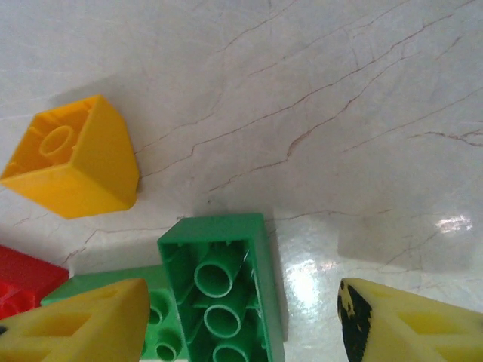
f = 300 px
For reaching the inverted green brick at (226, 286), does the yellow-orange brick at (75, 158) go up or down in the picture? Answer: Down
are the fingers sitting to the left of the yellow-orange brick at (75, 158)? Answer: Nope
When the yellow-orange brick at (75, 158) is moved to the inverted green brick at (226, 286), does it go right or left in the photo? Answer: Right
